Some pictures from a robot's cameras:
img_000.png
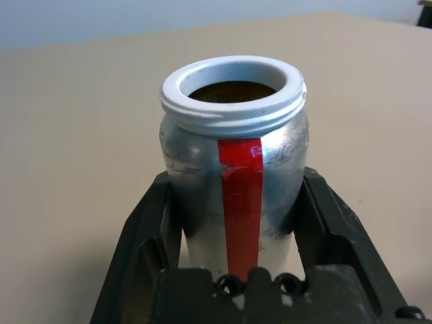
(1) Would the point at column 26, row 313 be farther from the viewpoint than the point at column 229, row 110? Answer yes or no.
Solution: yes
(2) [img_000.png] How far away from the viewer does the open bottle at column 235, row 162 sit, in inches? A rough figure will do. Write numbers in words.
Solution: three inches
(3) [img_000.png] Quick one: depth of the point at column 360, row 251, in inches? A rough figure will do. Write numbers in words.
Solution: three inches
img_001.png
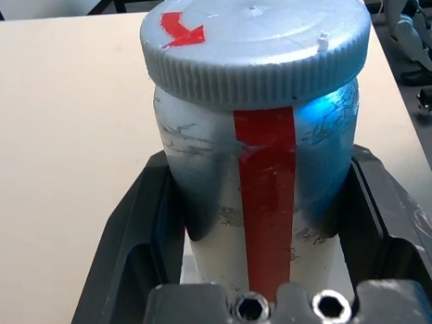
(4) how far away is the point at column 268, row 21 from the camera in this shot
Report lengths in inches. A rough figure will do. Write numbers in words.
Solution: three inches
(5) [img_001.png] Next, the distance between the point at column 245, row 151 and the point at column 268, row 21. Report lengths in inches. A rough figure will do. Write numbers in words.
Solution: one inch
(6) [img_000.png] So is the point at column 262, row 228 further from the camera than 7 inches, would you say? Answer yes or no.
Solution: no
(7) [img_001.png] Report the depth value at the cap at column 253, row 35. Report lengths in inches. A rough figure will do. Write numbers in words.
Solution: three inches
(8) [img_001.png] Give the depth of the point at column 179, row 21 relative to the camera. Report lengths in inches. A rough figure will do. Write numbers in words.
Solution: three inches
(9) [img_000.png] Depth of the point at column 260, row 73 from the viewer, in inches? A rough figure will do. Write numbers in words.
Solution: four inches
